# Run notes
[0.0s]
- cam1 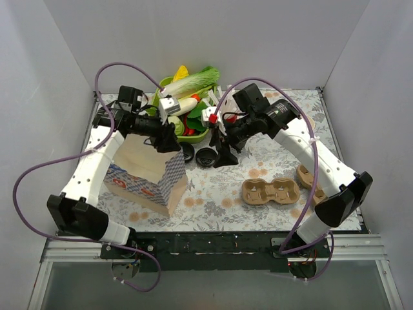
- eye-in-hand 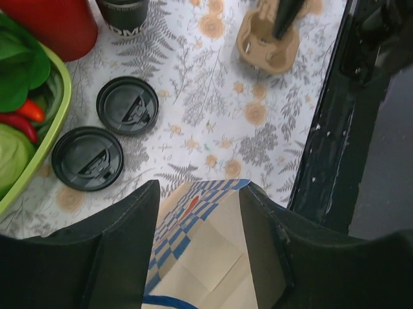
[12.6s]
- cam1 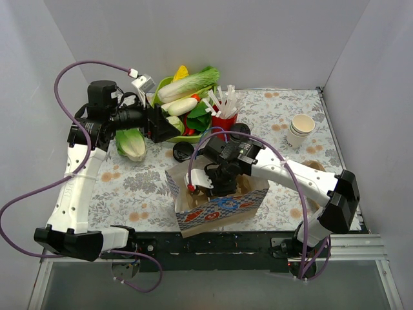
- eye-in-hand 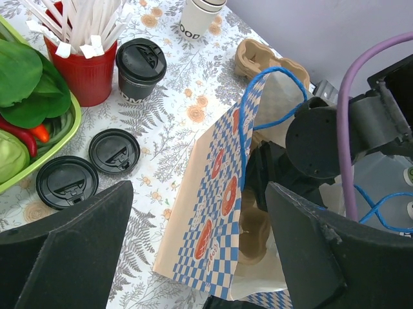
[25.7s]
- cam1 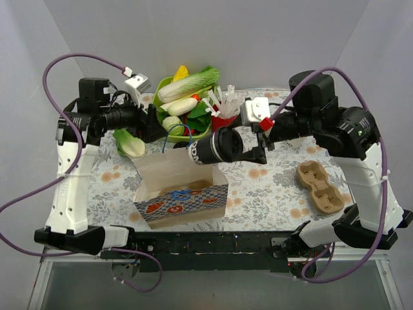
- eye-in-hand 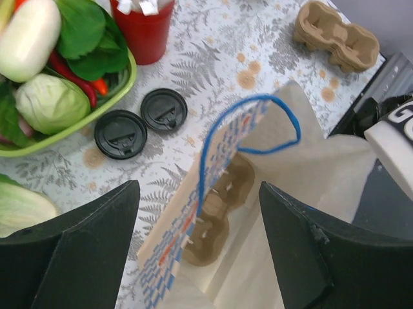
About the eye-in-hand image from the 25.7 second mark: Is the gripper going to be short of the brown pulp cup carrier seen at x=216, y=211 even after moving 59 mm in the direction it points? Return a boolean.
true
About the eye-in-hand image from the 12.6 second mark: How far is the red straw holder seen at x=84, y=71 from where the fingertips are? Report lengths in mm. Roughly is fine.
339 mm, roughly.
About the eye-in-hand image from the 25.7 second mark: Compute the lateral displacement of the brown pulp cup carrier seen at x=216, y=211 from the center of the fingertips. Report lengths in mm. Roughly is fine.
Best guess: 28 mm to the right.
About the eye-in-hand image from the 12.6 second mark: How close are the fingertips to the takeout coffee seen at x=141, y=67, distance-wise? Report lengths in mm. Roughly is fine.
351 mm from the fingertips.
